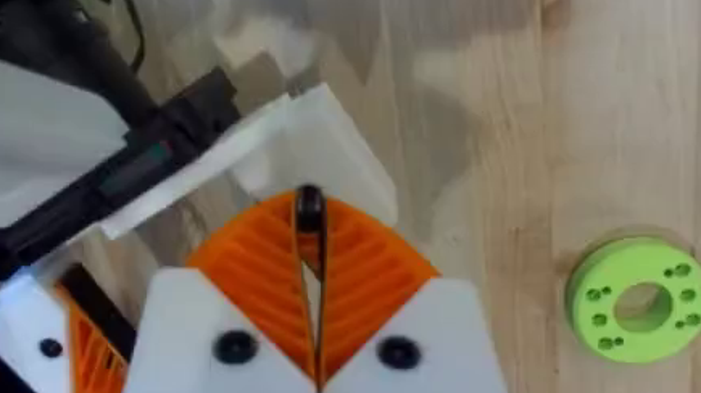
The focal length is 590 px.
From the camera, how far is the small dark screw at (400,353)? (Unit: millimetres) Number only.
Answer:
138
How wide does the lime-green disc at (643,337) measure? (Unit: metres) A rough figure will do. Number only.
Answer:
0.09
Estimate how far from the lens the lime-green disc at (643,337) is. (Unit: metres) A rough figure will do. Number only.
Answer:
0.39
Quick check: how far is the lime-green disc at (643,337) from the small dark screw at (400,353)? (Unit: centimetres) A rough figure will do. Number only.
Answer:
33
